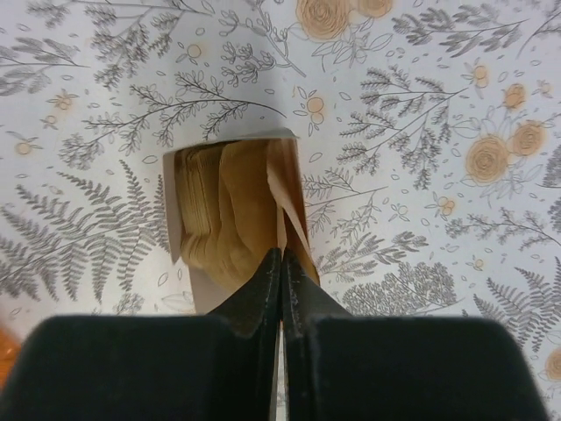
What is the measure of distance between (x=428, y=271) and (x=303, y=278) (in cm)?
23.4

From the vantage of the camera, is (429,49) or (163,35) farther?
(429,49)

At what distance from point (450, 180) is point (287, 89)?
15.7cm

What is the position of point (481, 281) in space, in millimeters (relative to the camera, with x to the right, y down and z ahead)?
(183, 63, 315)

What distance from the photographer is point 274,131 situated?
0.845ft

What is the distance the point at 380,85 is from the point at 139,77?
0.580 ft

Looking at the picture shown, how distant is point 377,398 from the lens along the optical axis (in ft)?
0.095

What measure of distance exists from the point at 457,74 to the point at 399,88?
0.050 metres

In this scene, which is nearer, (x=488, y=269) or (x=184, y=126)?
(x=184, y=126)

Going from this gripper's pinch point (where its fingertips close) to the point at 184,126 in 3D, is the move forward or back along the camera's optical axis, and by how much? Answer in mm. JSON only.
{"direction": "forward", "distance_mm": 98}

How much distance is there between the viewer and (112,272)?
0.851 feet

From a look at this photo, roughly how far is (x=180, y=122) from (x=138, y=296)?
13.7 centimetres

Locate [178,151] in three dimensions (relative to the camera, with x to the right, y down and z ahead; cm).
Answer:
(-4.6, -2.8, 15.1)

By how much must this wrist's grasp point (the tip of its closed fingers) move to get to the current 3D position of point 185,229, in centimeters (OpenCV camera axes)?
(-4.5, -1.2, 1.2)

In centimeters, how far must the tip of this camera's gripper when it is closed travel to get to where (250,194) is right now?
3.5

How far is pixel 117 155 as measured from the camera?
244 millimetres

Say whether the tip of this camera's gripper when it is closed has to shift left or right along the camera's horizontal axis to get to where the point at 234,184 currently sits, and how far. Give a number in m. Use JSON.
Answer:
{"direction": "left", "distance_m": 0.021}

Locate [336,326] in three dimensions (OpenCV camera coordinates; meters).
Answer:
(0.005, 0.011, 0.033)

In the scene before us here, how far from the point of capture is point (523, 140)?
29.2 cm

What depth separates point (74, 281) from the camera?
0.840 ft

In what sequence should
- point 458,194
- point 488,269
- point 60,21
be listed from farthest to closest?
point 488,269
point 458,194
point 60,21

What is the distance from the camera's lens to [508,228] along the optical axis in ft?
1.010

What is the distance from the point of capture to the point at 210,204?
158mm

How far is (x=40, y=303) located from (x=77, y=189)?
0.092m

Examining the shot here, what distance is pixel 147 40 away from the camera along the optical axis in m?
0.232

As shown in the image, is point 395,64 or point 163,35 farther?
point 395,64

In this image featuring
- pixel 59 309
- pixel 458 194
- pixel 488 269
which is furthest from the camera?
pixel 488 269
